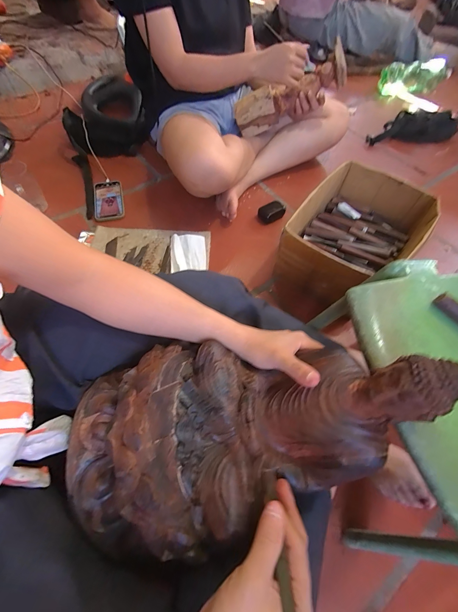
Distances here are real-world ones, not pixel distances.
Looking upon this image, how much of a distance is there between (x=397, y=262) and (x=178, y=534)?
395 mm

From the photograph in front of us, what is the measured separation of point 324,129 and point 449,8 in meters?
1.53

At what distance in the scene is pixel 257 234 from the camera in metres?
0.72

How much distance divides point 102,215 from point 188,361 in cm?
58.4

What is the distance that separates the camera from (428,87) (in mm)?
1160

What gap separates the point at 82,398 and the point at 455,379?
383 millimetres

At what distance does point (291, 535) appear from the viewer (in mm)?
225

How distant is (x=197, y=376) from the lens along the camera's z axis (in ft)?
1.04

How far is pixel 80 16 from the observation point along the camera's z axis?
1.22 metres

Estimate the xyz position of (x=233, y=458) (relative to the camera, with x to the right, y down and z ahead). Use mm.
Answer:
(5, 161, 279)

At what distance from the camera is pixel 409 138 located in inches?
37.60

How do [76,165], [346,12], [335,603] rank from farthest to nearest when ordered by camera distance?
[346,12], [76,165], [335,603]

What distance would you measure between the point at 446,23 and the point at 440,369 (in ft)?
7.76

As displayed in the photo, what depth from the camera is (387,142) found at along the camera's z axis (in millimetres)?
963

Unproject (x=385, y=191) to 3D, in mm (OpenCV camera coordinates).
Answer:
(389, -284, 656)

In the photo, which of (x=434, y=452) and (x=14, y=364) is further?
(x=14, y=364)

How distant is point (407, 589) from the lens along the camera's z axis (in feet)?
1.23

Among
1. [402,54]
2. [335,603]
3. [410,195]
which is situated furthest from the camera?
[402,54]

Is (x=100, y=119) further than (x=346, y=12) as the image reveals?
No

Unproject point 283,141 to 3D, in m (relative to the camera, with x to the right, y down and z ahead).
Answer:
(0.166, -0.501, 0.807)

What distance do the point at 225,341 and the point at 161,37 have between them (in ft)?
2.59

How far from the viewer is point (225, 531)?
0.777 ft

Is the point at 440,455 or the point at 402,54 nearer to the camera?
the point at 440,455
